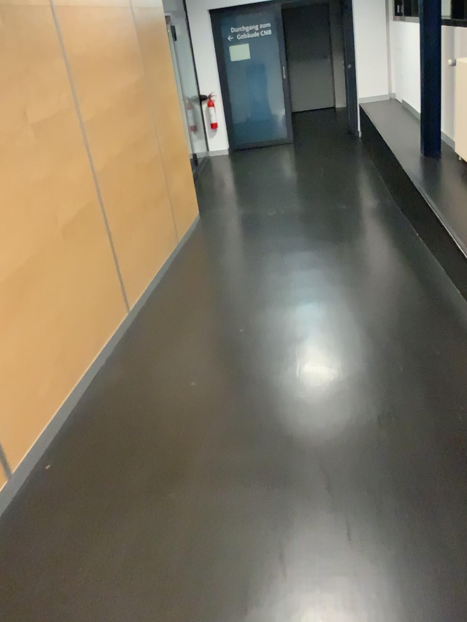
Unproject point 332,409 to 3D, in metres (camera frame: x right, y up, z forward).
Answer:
(0.42, -0.42, 2.54)

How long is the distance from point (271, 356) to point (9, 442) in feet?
4.43

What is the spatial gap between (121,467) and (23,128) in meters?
1.51

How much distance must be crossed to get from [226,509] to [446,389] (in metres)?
1.12

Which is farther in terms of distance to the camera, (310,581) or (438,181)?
(438,181)

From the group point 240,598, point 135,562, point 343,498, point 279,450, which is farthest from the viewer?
point 279,450

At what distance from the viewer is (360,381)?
2.72m

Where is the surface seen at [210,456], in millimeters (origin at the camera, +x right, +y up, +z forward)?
(-92, -575, 2360)

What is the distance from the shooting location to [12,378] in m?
2.33

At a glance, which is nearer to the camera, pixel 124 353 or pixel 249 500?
pixel 249 500

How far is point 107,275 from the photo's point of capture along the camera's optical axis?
3.49 m

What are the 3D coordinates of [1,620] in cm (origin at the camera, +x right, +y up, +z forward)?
(-66, -88, 173)

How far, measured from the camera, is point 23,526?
2107 mm

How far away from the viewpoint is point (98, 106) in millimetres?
3518

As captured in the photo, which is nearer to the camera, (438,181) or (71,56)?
(71,56)

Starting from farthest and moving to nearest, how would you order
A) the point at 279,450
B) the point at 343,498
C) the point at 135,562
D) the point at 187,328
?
the point at 187,328 → the point at 279,450 → the point at 343,498 → the point at 135,562

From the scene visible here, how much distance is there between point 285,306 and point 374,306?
21.4 inches

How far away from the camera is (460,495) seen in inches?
76.7

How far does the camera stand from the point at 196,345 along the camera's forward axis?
335cm

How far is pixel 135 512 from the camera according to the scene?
210 centimetres

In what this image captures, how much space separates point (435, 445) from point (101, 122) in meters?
2.61

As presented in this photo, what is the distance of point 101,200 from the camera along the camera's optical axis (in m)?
3.48

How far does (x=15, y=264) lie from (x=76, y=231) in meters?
0.70
